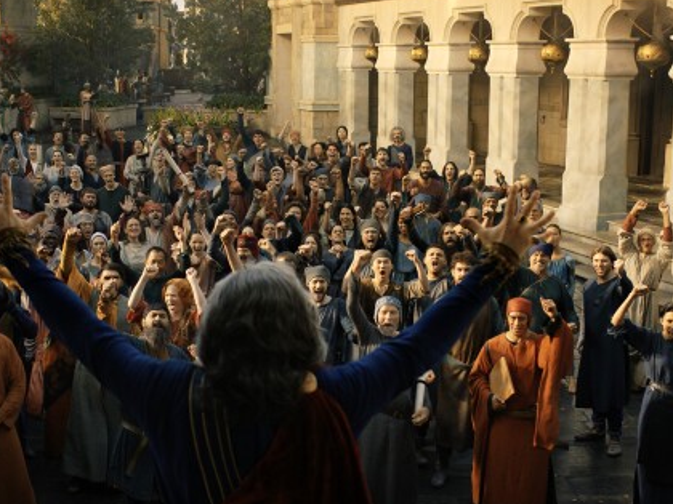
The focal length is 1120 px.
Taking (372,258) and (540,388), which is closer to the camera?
(540,388)

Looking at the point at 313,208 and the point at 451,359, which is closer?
the point at 451,359

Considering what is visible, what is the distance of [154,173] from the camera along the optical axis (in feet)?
54.5

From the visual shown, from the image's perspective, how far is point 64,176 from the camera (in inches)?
637

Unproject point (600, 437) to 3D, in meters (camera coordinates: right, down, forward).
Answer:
(2.25, 1.60, 9.82)

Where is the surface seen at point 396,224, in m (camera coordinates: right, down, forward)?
(0.61, -0.28, 11.59)

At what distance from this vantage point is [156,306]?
8.26 meters

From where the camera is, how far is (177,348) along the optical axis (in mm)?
7658

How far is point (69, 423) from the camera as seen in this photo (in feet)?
26.9

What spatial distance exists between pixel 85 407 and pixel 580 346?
4268mm

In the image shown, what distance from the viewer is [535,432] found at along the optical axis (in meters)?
7.29

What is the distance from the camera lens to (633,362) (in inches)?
428

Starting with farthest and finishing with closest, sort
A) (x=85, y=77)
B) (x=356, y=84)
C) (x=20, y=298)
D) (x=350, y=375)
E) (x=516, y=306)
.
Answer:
(x=85, y=77) > (x=356, y=84) > (x=20, y=298) > (x=516, y=306) > (x=350, y=375)

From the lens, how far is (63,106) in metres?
37.1

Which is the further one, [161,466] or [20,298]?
[20,298]

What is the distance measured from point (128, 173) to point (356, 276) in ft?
33.6

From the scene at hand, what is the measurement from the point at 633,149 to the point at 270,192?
41.5 feet

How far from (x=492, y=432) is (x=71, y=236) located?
3.06m

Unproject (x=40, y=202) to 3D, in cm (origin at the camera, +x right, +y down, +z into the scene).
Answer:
(-399, -67, 1486)

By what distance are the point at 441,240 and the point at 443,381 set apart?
153 inches

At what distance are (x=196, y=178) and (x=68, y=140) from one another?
22.6ft

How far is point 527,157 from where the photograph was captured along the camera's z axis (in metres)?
21.1

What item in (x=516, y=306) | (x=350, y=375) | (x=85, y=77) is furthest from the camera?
(x=85, y=77)
